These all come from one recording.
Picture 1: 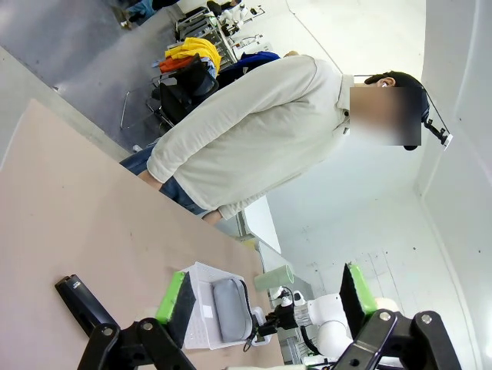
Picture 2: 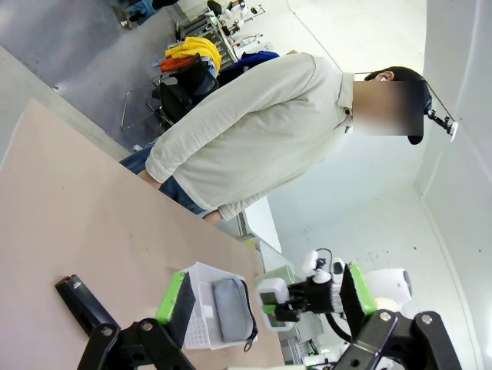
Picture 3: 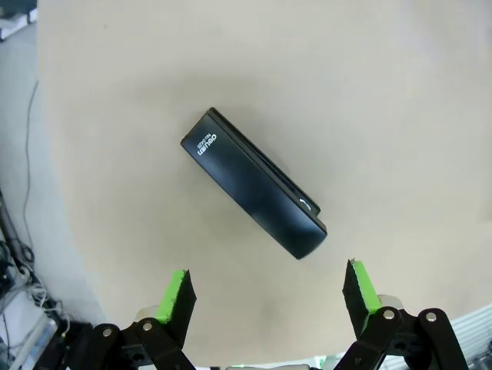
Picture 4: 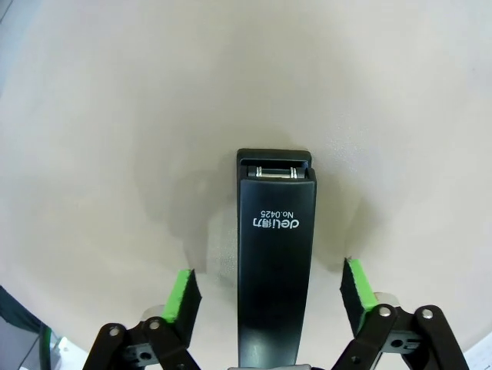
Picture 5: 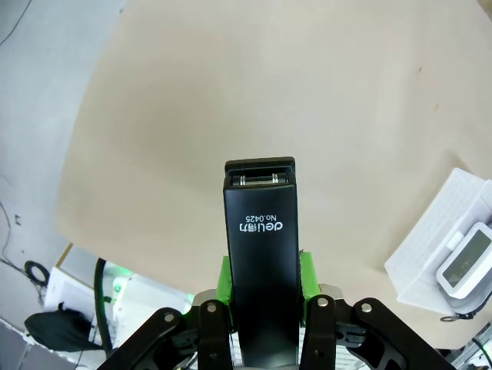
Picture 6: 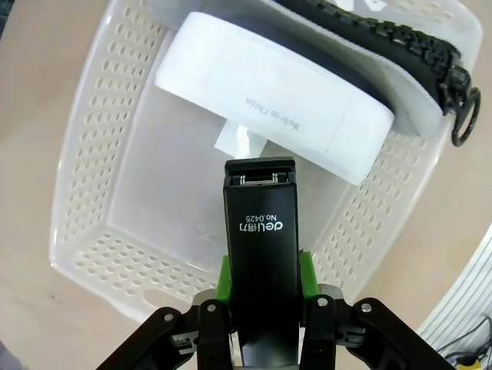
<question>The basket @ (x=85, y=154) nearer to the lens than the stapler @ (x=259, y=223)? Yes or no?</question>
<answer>No</answer>
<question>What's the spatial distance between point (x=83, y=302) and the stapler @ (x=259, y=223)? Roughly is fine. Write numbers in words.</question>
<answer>Twenty-nine centimetres</answer>
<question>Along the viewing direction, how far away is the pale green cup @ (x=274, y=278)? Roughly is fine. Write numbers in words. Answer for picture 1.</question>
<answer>One hundred fourteen centimetres</answer>
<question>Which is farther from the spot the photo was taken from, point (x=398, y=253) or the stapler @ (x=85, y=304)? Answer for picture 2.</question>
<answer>Point (x=398, y=253)</answer>
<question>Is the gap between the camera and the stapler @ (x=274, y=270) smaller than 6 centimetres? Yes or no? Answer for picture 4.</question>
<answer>No</answer>
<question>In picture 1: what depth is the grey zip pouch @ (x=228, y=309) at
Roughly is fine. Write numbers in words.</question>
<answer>Seventy-three centimetres</answer>
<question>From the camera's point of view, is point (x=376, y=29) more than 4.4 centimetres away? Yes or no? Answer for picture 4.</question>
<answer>Yes</answer>
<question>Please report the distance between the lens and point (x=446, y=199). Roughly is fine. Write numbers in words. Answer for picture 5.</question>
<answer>Thirty-three centimetres</answer>
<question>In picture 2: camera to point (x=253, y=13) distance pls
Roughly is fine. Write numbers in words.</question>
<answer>Three hundred seven centimetres</answer>
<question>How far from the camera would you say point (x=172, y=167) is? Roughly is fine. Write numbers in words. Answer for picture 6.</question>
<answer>Twenty-three centimetres</answer>
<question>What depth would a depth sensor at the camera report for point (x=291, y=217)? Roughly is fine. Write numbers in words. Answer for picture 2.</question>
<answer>Three hundred twenty-seven centimetres</answer>
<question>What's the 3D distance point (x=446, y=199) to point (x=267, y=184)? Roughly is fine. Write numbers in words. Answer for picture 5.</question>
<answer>Thirty-six centimetres</answer>
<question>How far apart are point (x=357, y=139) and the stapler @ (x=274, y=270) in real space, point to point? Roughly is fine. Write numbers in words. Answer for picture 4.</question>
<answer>Seven centimetres</answer>
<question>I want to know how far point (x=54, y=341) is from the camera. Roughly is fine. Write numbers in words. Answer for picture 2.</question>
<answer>Thirty centimetres</answer>
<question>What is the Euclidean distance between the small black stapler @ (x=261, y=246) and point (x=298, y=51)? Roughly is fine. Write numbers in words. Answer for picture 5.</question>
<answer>Twenty-three centimetres</answer>
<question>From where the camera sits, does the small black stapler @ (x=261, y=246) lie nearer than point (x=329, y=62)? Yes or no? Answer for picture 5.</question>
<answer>Yes</answer>
